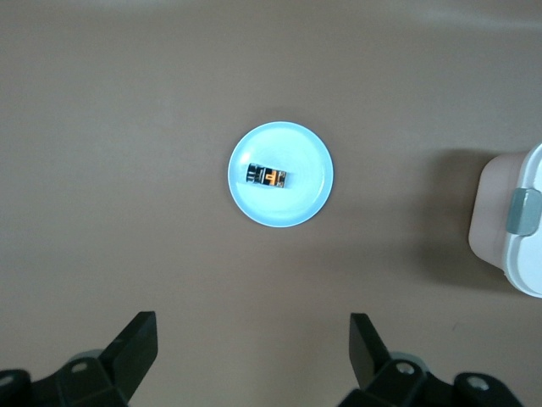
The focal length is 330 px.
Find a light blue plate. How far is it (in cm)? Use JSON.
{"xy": [283, 146], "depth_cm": 58.9}
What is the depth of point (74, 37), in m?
0.571
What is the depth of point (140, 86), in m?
0.581
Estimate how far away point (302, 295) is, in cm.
62.4
